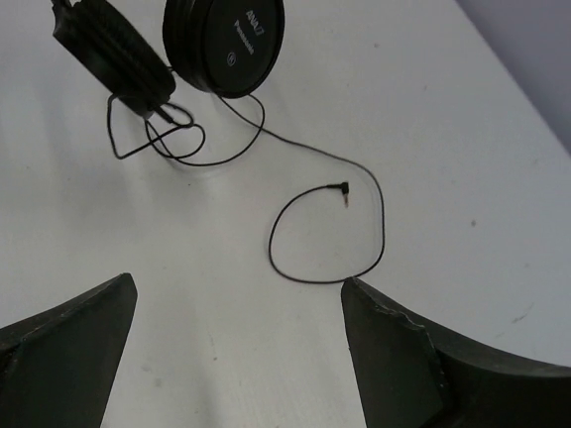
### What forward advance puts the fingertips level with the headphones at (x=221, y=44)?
5 in.

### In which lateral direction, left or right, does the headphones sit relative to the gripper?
Left.

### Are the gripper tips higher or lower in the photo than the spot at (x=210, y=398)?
Higher.

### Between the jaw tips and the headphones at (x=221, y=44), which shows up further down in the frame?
The jaw tips.

